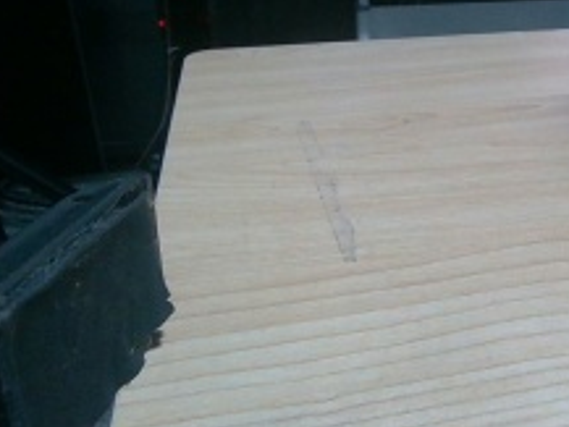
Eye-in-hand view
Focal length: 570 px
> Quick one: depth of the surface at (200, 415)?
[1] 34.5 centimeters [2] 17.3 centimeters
[2]
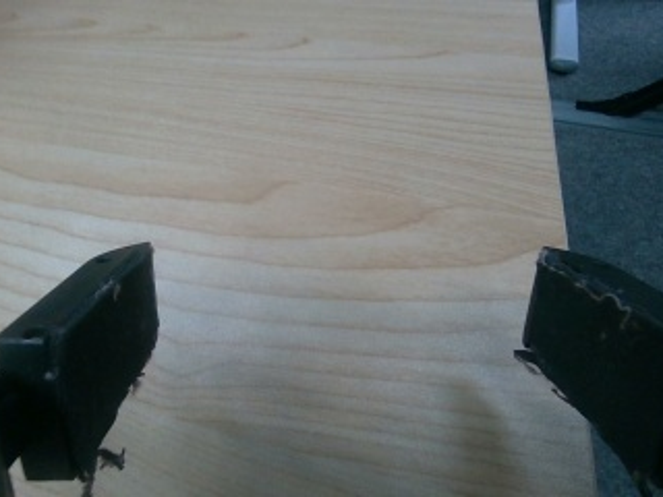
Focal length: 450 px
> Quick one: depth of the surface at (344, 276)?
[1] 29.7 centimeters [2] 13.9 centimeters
[2]
